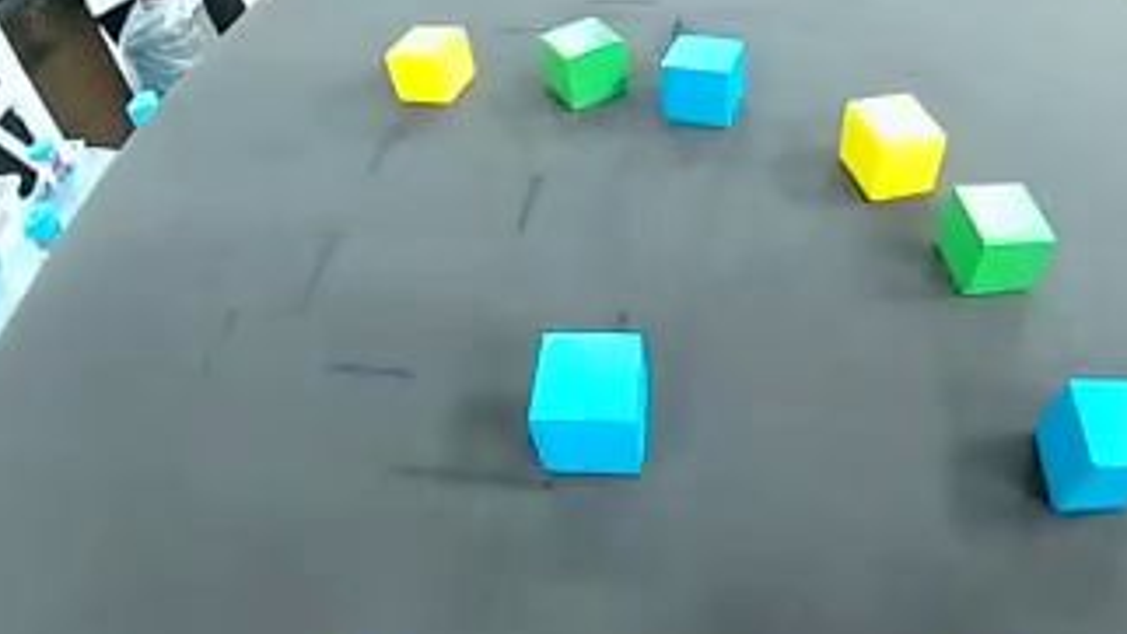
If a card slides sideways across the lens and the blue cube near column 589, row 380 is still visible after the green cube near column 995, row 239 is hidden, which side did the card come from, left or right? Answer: right
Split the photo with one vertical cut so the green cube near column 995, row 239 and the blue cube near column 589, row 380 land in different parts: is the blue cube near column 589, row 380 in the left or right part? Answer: left
